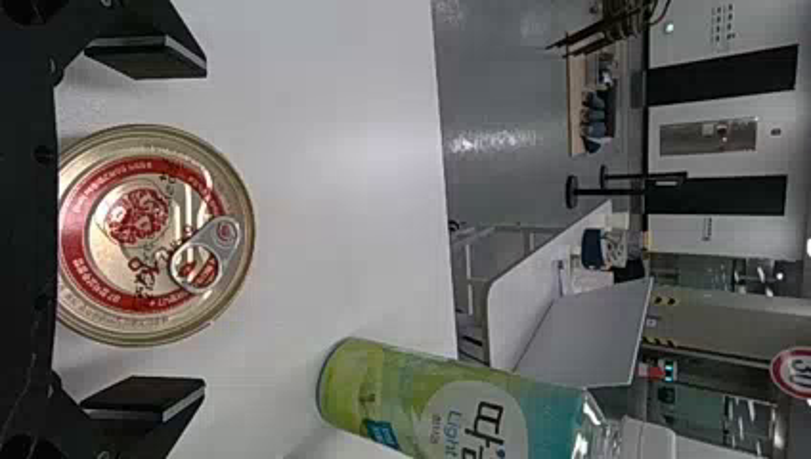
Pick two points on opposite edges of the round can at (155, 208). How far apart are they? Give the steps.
Actual size ≈ 7.6 cm
Edge pixels: (155, 127), (155, 343)
Size in the image = 343 − 127 = 216 px
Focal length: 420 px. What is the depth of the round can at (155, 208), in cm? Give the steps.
Distance = focal length × actual size / size in the image = 420 × 7.6 / 216 = 14.8 cm
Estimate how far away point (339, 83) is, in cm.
25.9
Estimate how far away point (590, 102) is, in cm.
415.9
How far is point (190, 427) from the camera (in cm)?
18.6
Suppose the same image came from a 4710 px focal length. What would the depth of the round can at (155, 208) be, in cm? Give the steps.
Distance = focal length × actual size / size in the image = 4710 × 7.6 / 216 = 165.7 cm
